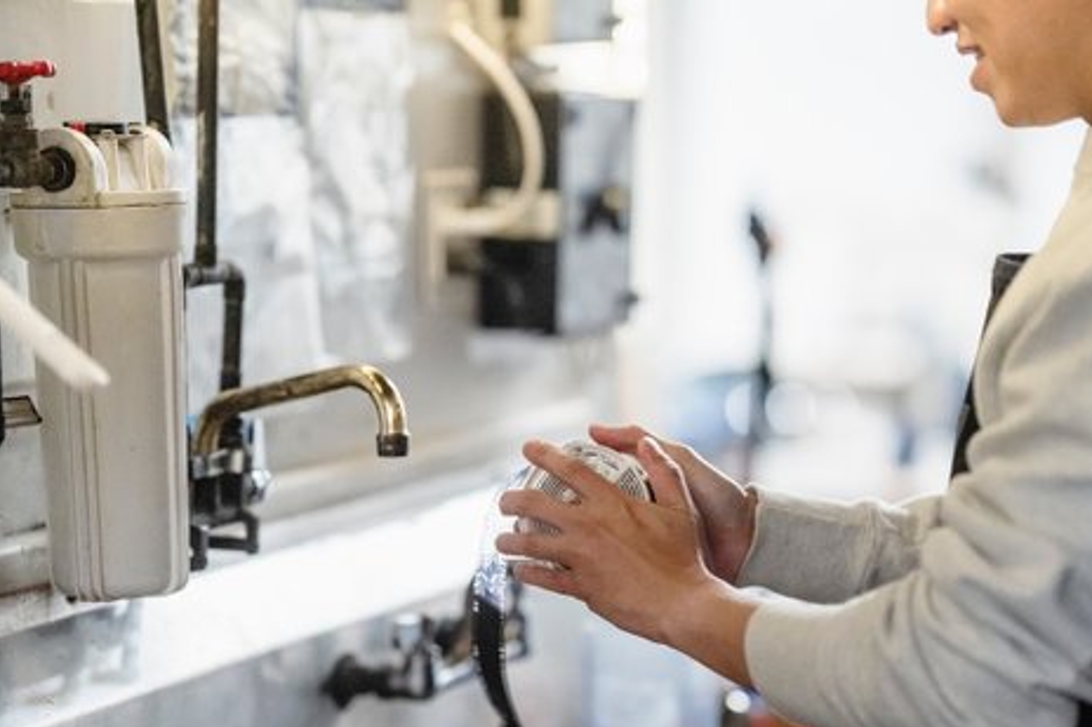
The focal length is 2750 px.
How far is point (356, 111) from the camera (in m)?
2.441
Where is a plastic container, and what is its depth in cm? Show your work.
Location: (140, 351)
Edge pixels: (102, 135), (121, 596)
Size in the image = √((121 - 102)² + (596 - 135)²) = 461 px
Real size ≈ 32.5 cm
Distance from the camera = focal length × real size / size in the image = 2750 × 32.5 / 461 = 193.9 cm
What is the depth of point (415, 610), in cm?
244.6
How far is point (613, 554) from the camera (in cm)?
186.6
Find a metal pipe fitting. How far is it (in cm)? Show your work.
Location: (309, 389)
Edge pixels: (201, 412), (401, 398)
Size in the image = √((401 - 201)² + (412 - 398)²) = 200 px
Real size ≈ 15.1 cm
Distance from the camera = focal length × real size / size in the image = 2750 × 15.1 / 200 = 207.6 cm
